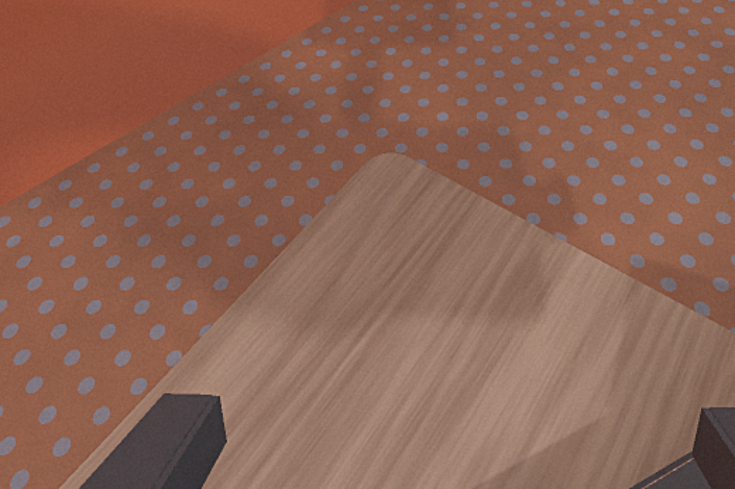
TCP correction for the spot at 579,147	right 5.9 cm, then up 1.2 cm
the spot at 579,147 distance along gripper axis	15.8 cm
